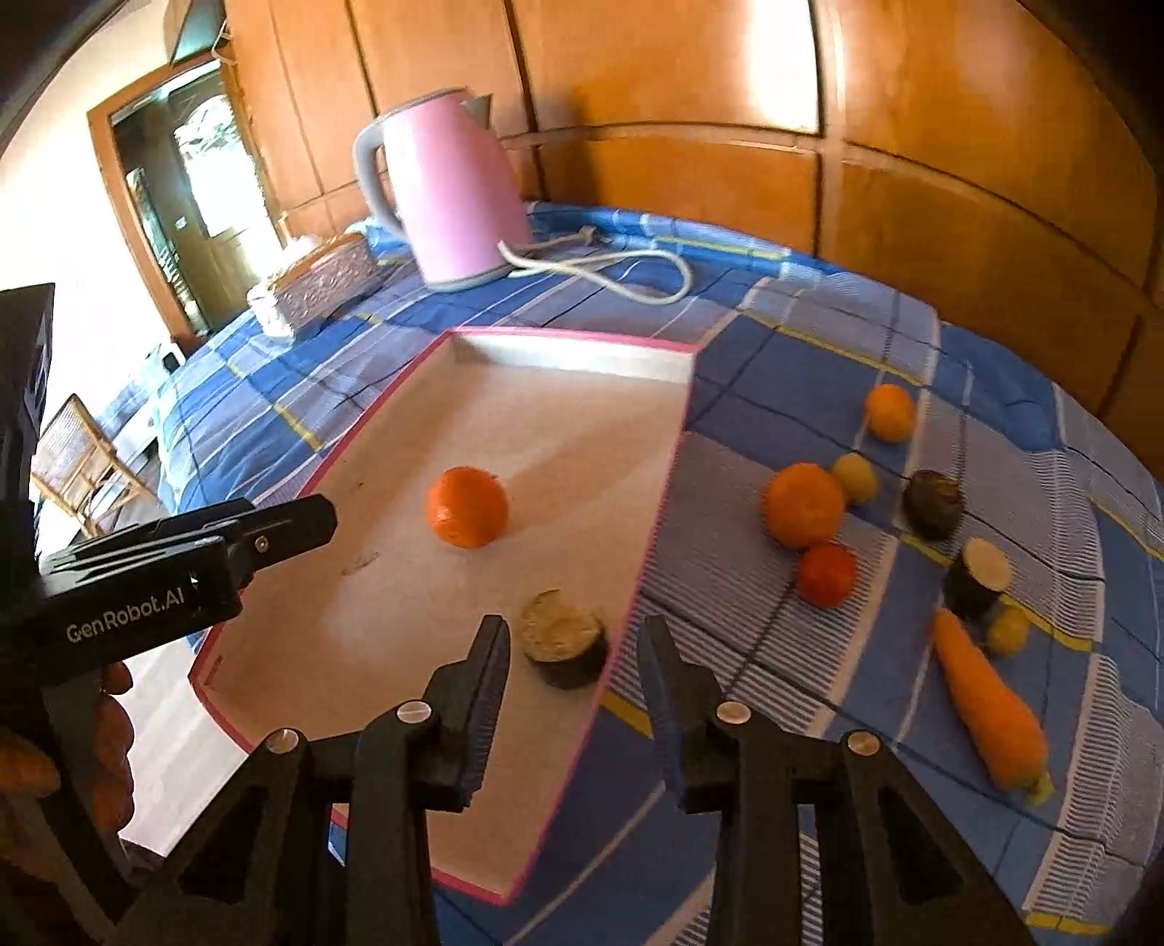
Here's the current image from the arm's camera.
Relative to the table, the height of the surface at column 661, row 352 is three centimetres.
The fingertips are six centimetres off the table.
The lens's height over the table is eighteen centimetres.
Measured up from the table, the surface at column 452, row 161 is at fifteen centimetres.
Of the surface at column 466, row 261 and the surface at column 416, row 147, the surface at column 466, row 261 is lower.
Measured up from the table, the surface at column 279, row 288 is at seven centimetres.
